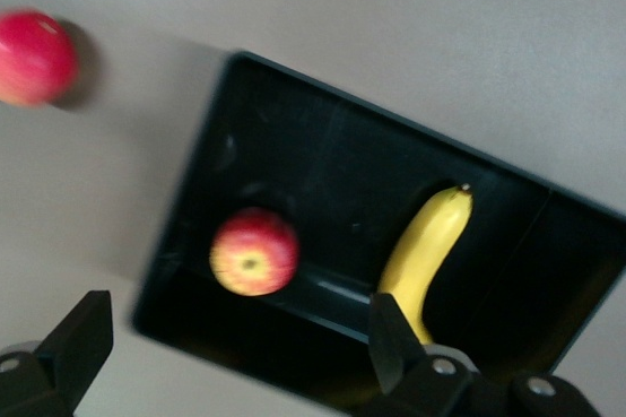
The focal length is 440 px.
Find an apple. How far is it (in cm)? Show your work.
Pixel: (254, 252)
Opposite edges: (210, 252), (298, 252)
Size in pixels = 298 - 210 = 88 px
Actual size: about 7.5 cm
Distance from the camera = focal length * actual size / size in pixels = 440 * 7.5 / 88 = 37.5 cm
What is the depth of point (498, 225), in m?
0.408
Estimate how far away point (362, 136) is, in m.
0.395
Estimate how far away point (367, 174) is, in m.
0.404
